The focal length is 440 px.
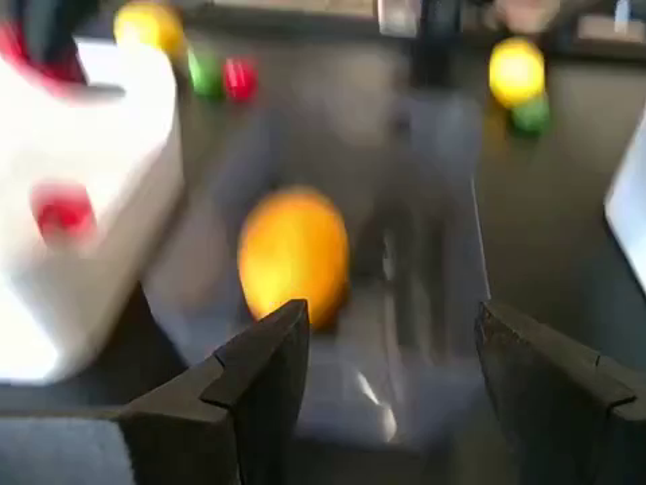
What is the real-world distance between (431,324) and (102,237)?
0.178m

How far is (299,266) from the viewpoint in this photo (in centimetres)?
21.0

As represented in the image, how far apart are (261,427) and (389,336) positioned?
175 mm

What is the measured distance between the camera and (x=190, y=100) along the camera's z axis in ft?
1.419

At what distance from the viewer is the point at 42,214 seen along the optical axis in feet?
0.892

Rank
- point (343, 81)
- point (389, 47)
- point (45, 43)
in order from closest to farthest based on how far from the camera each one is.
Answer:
1. point (45, 43)
2. point (343, 81)
3. point (389, 47)

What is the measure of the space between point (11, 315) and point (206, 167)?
7.62 inches

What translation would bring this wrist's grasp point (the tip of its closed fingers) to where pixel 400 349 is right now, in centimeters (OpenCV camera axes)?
(2.3, 3.8, 12.4)

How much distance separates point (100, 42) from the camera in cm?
46.7

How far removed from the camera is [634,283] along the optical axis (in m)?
0.274

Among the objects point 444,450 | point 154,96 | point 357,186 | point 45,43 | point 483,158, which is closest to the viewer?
point 444,450

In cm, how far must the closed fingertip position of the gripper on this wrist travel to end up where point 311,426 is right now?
12.0

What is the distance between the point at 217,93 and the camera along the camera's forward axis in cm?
44.3

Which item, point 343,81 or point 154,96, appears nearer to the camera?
point 154,96

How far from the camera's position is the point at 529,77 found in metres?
0.425

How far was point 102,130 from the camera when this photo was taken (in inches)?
12.70

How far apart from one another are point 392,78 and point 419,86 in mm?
33

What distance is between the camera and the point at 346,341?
0.236 meters

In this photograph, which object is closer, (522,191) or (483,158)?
(522,191)

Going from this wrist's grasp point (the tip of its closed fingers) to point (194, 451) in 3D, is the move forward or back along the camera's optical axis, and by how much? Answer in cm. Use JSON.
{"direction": "back", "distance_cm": 5.9}

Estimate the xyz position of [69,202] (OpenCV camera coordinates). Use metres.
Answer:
(-0.154, -0.024, 0.278)

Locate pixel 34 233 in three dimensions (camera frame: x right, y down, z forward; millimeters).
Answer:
(-182, -5, 290)

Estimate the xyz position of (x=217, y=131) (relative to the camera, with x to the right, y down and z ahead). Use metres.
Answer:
(-0.092, -0.098, 0.393)

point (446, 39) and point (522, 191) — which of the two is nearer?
point (522, 191)

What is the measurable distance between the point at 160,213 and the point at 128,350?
0.318 feet

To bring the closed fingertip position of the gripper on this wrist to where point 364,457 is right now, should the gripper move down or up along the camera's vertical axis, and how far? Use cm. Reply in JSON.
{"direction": "down", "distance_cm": 7.7}

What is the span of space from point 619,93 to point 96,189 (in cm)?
55.2
